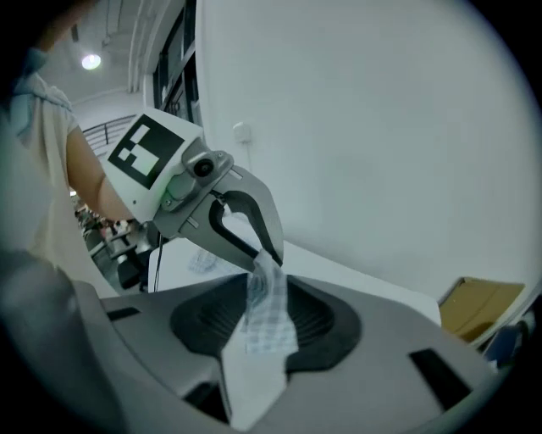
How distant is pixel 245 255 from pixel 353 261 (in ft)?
1.830

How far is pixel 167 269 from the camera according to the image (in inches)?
18.83

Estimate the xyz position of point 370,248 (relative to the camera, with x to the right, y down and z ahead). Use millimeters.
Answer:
(399, 138, 414)

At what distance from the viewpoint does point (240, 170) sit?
0.417 ft

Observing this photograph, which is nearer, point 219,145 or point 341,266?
point 341,266

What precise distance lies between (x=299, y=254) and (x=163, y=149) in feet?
1.658

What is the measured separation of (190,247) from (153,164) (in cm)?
68.9

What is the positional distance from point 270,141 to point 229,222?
57.1 cm

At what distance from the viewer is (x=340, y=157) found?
373mm

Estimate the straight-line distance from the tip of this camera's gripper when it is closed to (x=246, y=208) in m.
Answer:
0.071

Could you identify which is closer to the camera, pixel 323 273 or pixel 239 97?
pixel 323 273

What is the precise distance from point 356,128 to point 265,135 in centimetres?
36.8

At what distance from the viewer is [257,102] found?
0.465m

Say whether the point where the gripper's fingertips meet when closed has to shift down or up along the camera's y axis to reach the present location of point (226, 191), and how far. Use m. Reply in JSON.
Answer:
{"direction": "up", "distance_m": 0.074}

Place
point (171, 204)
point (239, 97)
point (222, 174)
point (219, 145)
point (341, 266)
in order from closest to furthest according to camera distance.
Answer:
point (171, 204), point (222, 174), point (341, 266), point (239, 97), point (219, 145)

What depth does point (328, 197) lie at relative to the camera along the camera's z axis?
0.456 meters

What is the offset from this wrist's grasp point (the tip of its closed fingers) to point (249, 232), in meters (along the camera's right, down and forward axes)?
(-0.098, 0.052, 0.587)

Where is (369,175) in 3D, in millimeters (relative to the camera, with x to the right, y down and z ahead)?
(322, -120, 337)

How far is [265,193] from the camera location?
0.129m

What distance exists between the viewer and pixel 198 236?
0.111 m

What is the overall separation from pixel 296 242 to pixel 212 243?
22.77 inches

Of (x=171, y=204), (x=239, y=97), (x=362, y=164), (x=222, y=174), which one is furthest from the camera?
(x=239, y=97)

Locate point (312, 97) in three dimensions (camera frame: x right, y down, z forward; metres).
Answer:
(0.149, -0.398, 0.335)

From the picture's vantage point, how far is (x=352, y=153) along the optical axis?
34.4 cm

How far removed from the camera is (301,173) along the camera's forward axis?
0.490 metres

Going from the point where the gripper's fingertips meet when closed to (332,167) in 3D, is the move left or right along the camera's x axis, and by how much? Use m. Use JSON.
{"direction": "right", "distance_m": 0.229}

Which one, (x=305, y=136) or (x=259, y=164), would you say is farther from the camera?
(x=259, y=164)
